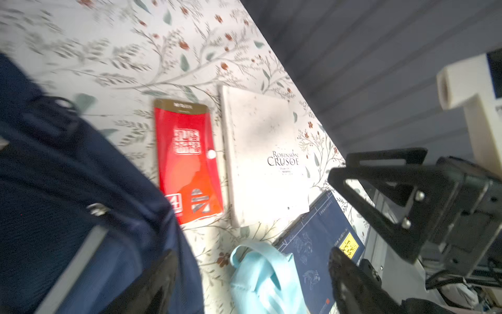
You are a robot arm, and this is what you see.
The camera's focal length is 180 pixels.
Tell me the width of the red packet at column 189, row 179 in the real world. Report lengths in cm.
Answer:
I'd estimate 7.6 centimeters.
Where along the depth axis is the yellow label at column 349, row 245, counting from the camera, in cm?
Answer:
36.0 centimeters, roughly.
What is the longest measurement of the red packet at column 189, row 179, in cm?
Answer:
Maybe 16.1 centimeters.
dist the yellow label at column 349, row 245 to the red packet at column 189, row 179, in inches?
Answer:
I get 13.4 inches.
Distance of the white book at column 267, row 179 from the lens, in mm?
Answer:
It's about 301 millimeters away.
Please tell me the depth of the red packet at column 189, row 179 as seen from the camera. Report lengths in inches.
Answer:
Depth: 9.4 inches.
